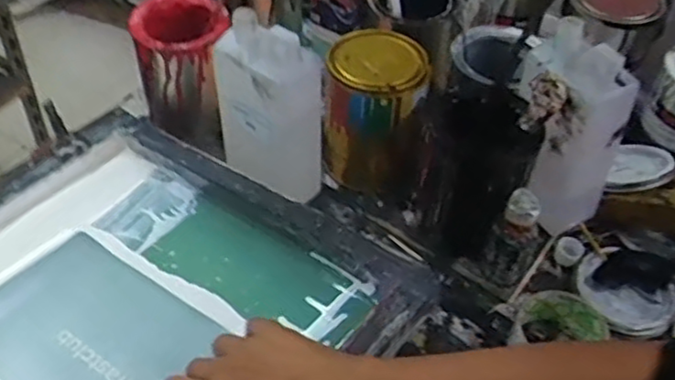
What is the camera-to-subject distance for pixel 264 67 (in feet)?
2.151

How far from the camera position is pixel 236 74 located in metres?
0.675

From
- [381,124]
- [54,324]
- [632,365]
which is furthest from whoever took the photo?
[381,124]

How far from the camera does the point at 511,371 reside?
1.549 feet

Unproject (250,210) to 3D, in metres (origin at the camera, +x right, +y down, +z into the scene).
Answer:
(-0.089, 0.021, 0.716)

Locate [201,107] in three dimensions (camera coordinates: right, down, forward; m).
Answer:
(-0.159, -0.096, 0.815)

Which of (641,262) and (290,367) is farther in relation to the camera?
(641,262)

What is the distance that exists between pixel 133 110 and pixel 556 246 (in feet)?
1.806

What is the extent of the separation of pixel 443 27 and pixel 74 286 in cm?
47.7

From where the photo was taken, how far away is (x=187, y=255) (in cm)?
70.2

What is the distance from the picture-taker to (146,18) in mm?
815

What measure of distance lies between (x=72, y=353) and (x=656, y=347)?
1.573ft

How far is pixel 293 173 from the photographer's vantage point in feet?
2.470

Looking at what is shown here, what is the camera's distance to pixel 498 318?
0.707 metres

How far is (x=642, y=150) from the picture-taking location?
821 mm

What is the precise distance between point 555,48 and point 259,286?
1.189ft

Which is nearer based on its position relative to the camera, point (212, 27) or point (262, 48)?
point (262, 48)

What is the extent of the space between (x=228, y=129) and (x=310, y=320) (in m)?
0.236

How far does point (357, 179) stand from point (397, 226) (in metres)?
0.071

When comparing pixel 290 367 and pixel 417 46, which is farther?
pixel 417 46

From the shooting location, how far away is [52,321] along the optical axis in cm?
65.3

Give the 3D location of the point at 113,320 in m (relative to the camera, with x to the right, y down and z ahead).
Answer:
(-0.209, 0.122, 0.649)

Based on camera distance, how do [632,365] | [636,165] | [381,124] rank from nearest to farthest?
1. [632,365]
2. [381,124]
3. [636,165]
